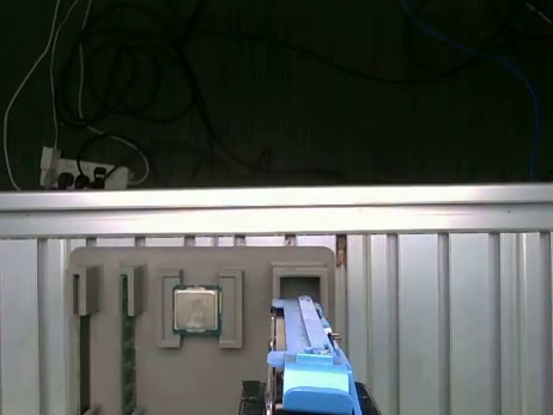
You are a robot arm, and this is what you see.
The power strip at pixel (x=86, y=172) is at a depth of 122.0 centimetres.
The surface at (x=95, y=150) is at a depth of 122.8 centimetres.
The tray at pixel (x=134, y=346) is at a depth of 36.1 centimetres.
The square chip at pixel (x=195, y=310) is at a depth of 35.3 centimetres.
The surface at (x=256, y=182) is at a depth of 121.3 centimetres.
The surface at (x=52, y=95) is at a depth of 123.7 centimetres.
